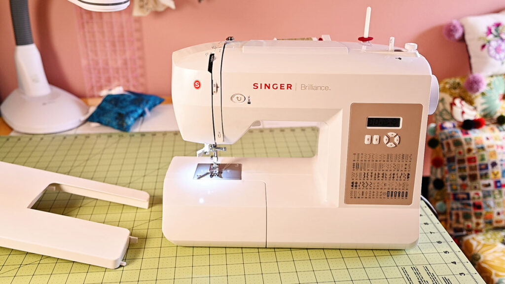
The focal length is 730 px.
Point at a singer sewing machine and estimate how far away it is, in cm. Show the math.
Location: (300, 188)
Edge pixels: (172, 159), (425, 131)
Apparent span = sqrt((425 - 172)^2 + (159 - 131)^2) = 255 px
Real span: about 34.5 cm
Depth = focal length * real span / apparent span = 730 * 34.5 / 255 = 98.8 cm
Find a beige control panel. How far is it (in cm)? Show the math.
Location: (382, 154)
Edge pixels: (374, 203), (390, 104)
Apparent span = sqrt((390 - 374)^2 + (203 - 104)^2) = 100 px
Real span: about 13.6 cm
Depth = focal length * real span / apparent span = 730 * 13.6 / 100 = 99.3 cm
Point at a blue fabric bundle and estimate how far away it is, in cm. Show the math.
Location: (124, 109)
Edge pixels: (88, 119), (163, 99)
Apparent span = sqrt((163 - 88)^2 + (119 - 99)^2) = 78 px
Real span: about 15.2 cm
Depth = focal length * real span / apparent span = 730 * 15.2 / 78 = 142.3 cm
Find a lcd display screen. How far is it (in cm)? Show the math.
Location: (383, 122)
Edge pixels: (366, 122), (401, 121)
Apparent span = sqrt((401 - 366)^2 + (122 - 121)^2) = 35 px
Real span: about 4.6 cm
Depth = focal length * real span / apparent span = 730 * 4.6 / 35 = 95.9 cm
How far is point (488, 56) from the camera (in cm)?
154.0
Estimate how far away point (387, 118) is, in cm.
96.9
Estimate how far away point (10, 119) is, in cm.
139.6
